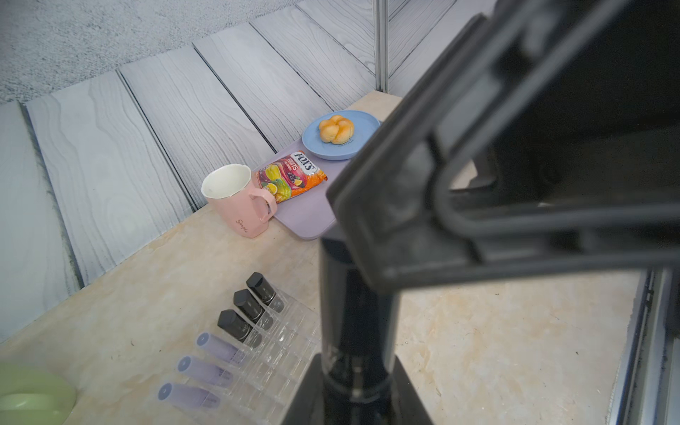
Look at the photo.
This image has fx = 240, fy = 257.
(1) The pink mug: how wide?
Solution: 7.4 centimetres
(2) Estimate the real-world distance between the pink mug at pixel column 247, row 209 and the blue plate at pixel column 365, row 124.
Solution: 36.2 centimetres
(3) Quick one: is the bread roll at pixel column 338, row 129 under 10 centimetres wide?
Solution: yes
